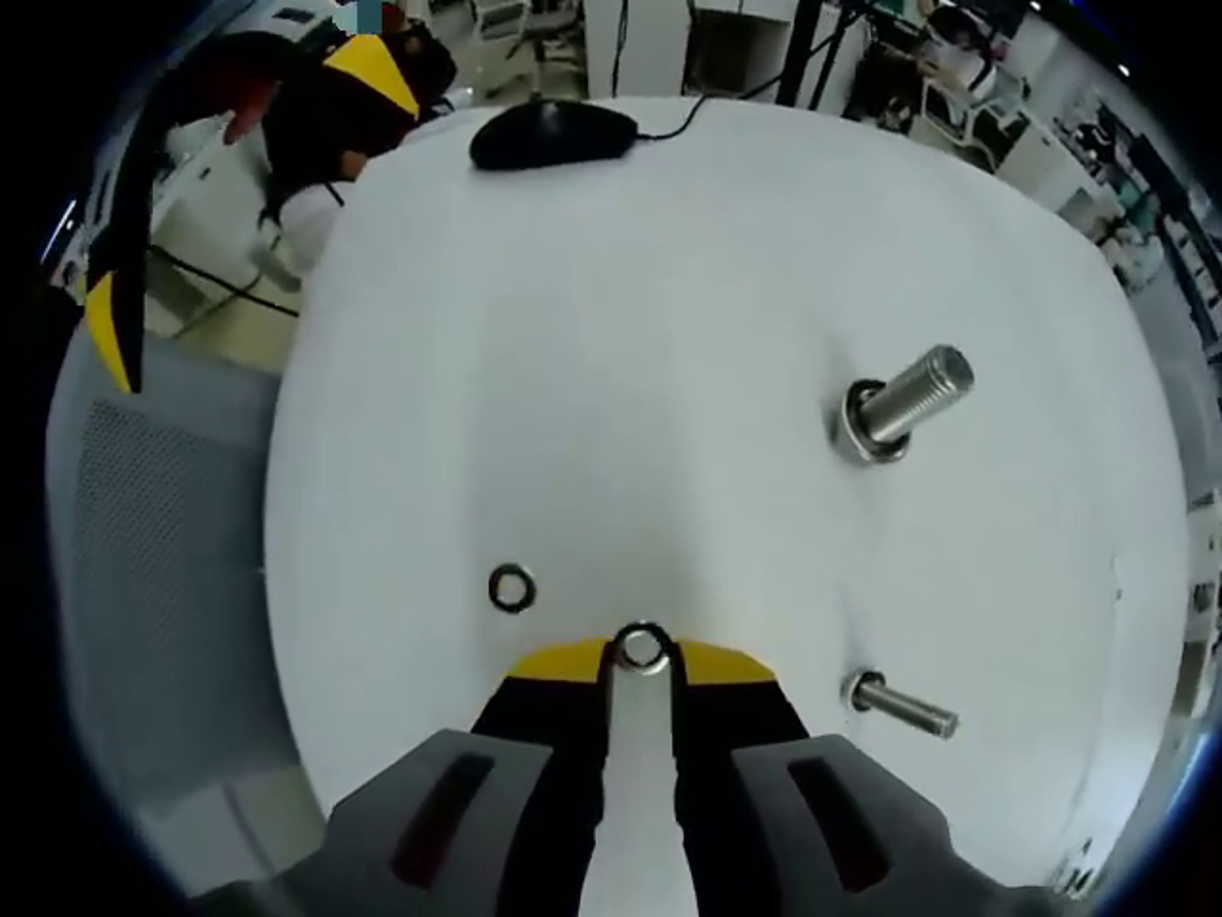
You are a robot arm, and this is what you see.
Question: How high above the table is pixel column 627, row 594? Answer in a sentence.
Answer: Pixel column 627, row 594 is 0.0 centimetres above the table.

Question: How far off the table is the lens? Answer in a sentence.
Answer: The lens's height over the table is 14.8 centimetres.

